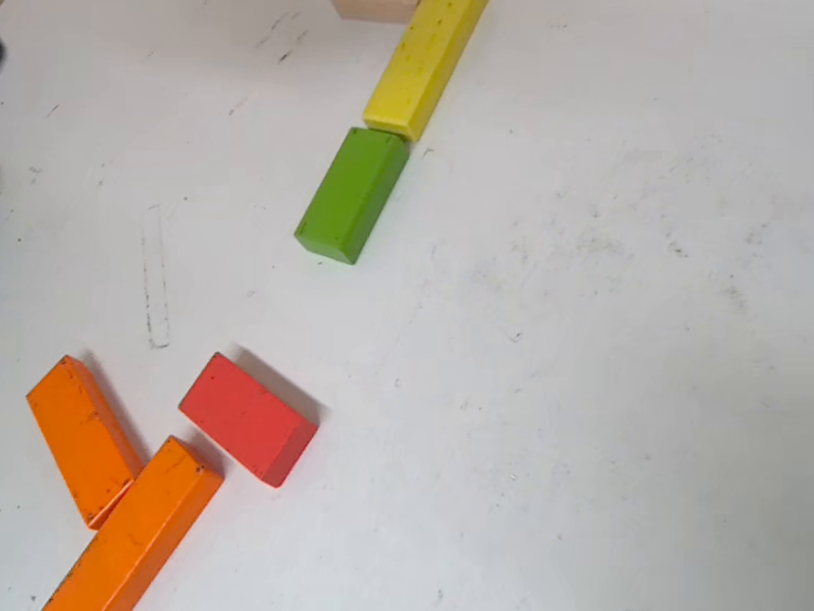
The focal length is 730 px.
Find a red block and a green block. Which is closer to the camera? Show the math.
Red block: pixel (241, 415), depth ~ 31.2 cm
Green block: pixel (370, 158), depth ~ 34.6 cm
Comparison: 31.2 < 34.6
Closer to the camera: red block
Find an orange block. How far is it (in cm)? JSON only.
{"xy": [168, 496], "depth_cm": 30.9}
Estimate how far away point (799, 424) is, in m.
0.245
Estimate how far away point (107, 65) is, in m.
0.487
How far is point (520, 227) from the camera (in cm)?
31.6
